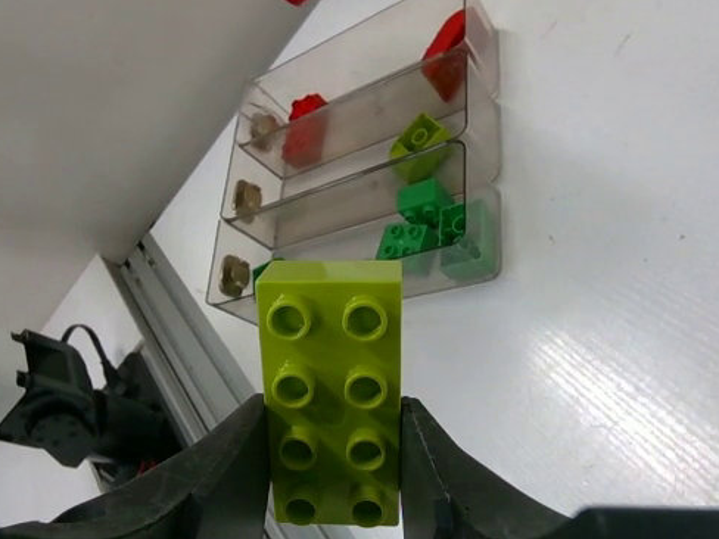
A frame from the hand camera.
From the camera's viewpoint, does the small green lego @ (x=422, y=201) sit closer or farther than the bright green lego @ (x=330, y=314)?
farther
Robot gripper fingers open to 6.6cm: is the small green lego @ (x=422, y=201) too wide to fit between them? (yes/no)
No
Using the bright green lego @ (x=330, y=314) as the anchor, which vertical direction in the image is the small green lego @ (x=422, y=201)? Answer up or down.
up
